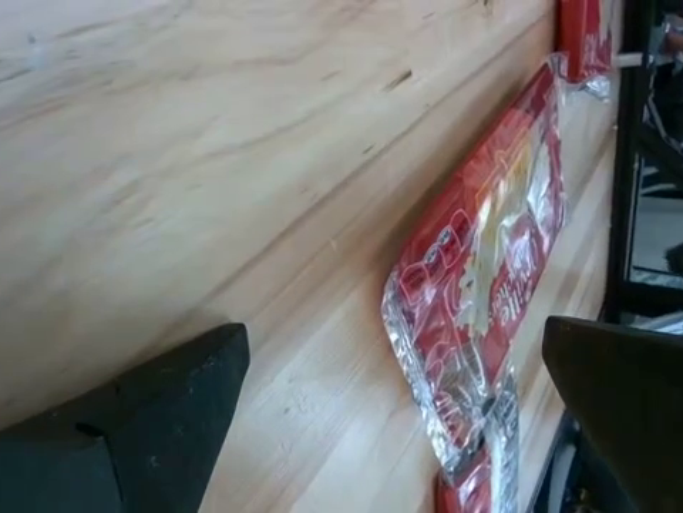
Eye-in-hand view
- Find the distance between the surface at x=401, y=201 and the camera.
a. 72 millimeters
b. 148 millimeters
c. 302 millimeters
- b. 148 millimeters
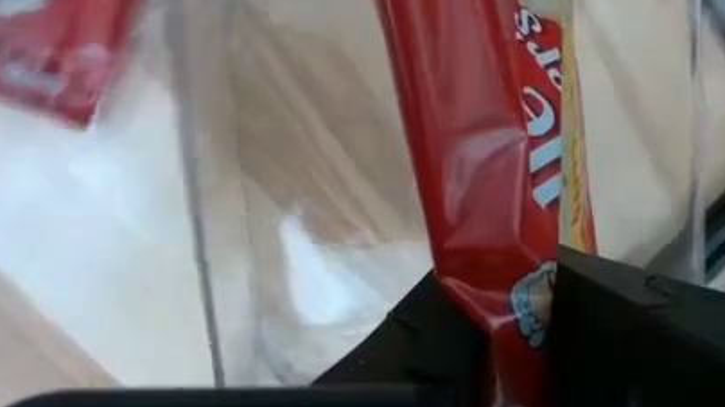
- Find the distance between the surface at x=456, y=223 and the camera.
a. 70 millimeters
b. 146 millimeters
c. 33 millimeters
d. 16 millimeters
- a. 70 millimeters
